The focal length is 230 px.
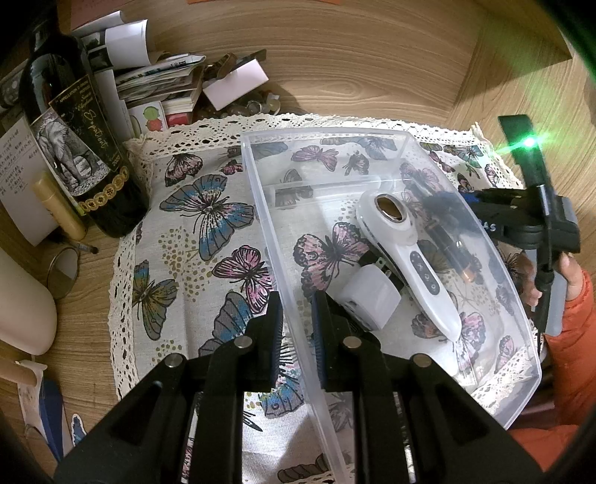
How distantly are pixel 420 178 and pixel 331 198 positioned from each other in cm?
9.3

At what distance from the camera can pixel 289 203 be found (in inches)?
8.70

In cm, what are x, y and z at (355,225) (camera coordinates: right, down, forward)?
(5.4, -1.3, 21.3)

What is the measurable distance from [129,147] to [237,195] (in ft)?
0.44

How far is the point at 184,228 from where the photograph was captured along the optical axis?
19.2 centimetres

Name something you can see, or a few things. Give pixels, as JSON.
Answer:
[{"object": "clear bin", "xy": [372, 134]}]

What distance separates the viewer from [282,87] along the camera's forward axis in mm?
296

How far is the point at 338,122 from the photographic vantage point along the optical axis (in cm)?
27.9

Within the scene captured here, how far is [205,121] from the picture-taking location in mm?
210

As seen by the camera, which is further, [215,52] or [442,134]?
[442,134]

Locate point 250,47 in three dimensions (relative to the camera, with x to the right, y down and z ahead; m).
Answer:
(-0.067, -0.266, 0.228)

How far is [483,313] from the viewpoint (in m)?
0.17

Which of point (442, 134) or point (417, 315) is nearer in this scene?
point (417, 315)

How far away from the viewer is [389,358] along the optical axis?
7.2 centimetres

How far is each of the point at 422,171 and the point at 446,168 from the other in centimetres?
17.0

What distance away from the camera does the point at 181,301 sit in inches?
6.22

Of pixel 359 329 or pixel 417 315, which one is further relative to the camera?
pixel 417 315

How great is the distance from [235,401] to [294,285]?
12.7 cm
